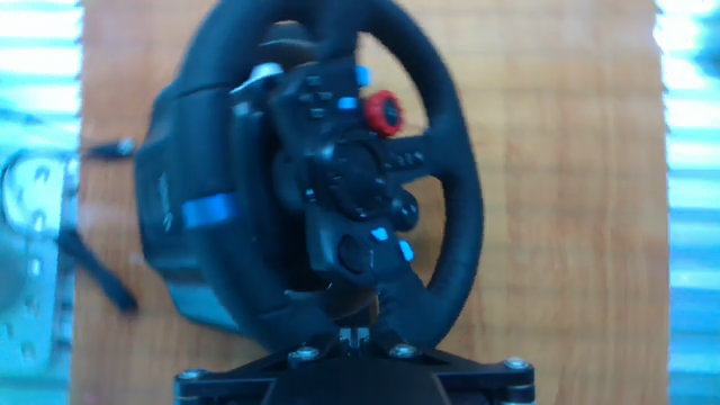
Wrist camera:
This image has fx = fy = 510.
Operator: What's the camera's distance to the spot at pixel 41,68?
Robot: 52.3 centimetres
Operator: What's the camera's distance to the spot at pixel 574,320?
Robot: 51.6 centimetres
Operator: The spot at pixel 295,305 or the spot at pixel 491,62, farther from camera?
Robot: The spot at pixel 491,62
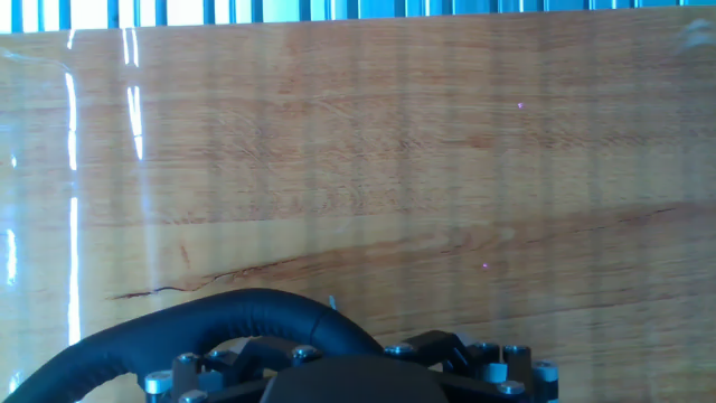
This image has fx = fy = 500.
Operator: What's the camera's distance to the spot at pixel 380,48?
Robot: 42.6 centimetres
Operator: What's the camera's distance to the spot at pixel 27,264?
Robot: 41.9 centimetres
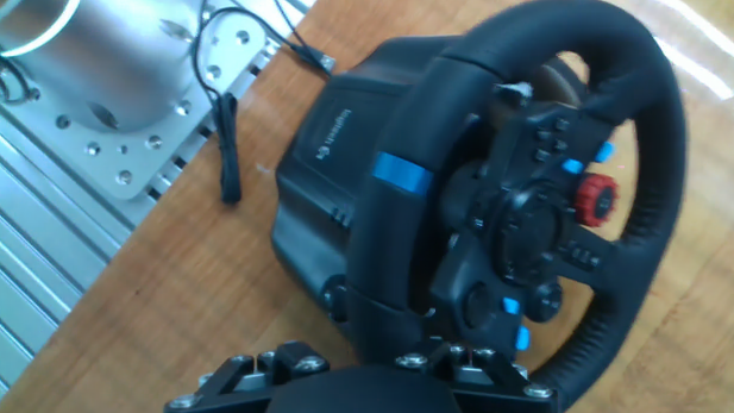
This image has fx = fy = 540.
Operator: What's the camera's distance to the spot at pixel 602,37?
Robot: 28.8 centimetres
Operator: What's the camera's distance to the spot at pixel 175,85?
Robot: 51.5 centimetres
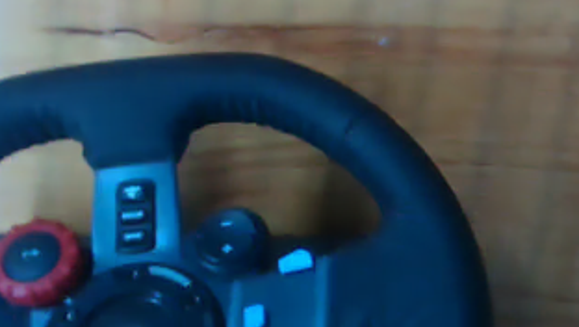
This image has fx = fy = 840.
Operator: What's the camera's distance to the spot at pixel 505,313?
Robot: 48.2 centimetres
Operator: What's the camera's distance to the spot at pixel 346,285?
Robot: 32.7 centimetres
